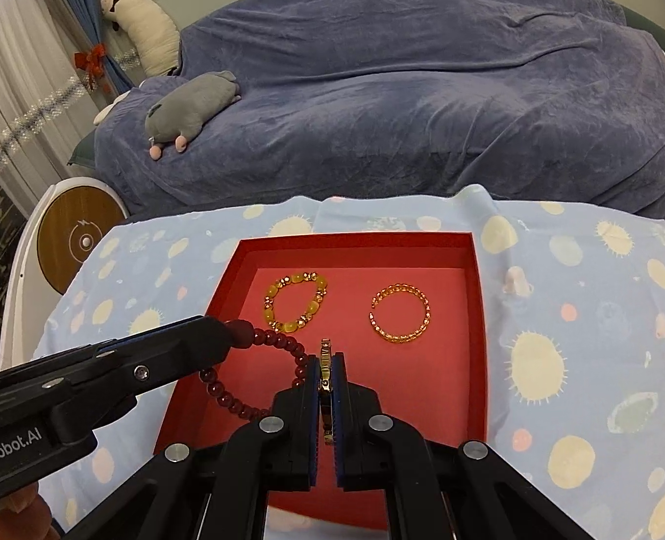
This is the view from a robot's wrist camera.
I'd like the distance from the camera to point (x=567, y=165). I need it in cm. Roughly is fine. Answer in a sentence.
From the viewpoint of this photo, point (x=567, y=165) is 59 cm away.
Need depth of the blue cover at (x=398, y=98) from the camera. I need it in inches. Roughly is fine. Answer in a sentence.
The blue cover at (x=398, y=98) appears at a camera distance of 28 in.
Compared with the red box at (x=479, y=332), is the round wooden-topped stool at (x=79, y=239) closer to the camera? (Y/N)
N.
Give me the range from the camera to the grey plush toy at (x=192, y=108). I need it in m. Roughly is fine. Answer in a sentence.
Looking through the camera, the grey plush toy at (x=192, y=108) is about 0.88 m away.
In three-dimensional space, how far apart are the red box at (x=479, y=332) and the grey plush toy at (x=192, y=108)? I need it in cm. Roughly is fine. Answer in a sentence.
The red box at (x=479, y=332) and the grey plush toy at (x=192, y=108) sit about 109 cm from each other.
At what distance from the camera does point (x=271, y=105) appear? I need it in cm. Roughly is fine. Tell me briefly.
The camera sees point (x=271, y=105) at a depth of 94 cm.
